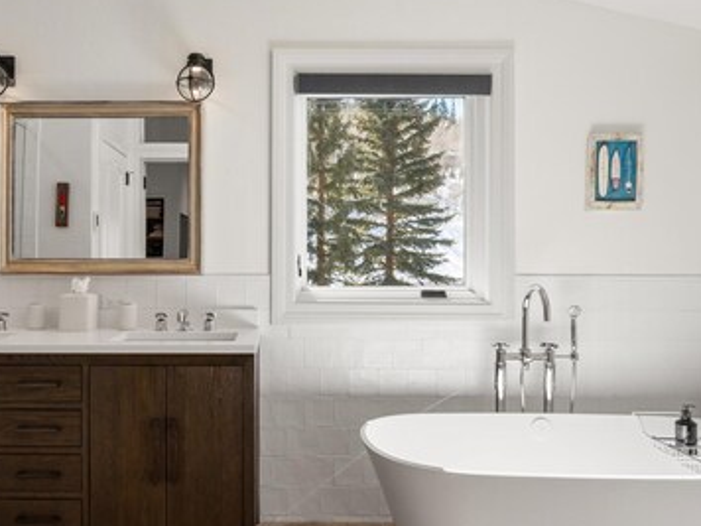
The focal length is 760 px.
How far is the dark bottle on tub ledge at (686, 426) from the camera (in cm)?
298.0
